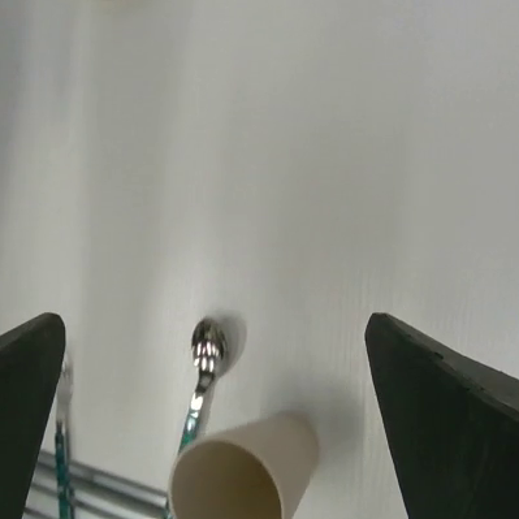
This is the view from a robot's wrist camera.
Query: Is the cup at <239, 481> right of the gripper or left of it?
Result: Right.
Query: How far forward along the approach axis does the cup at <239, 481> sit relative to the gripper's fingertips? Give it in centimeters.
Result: About 3.9 centimeters.
